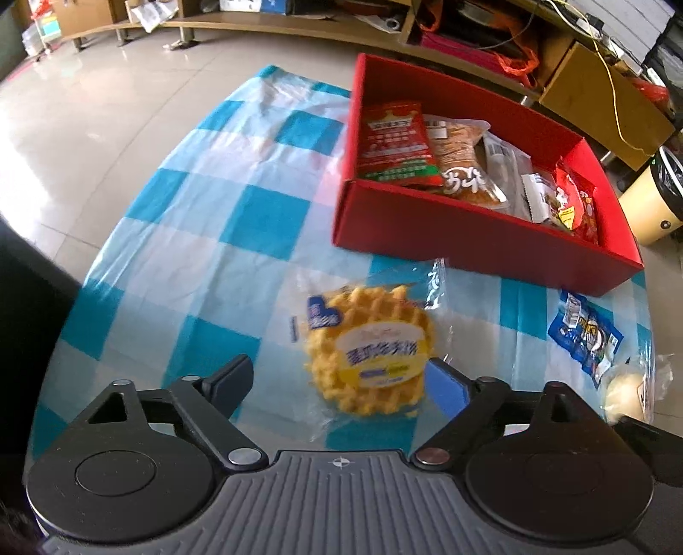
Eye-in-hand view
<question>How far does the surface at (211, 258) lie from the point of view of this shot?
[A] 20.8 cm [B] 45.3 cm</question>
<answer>A</answer>
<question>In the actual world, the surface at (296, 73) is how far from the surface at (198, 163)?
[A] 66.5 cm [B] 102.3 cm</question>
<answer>A</answer>
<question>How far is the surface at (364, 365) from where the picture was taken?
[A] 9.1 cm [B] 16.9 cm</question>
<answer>B</answer>
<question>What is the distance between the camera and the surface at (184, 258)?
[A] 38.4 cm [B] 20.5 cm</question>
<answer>B</answer>
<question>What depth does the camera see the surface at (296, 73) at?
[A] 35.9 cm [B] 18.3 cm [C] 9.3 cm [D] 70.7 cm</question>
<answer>D</answer>
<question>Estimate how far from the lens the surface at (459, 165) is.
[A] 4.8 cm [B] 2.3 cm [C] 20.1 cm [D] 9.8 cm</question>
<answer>C</answer>
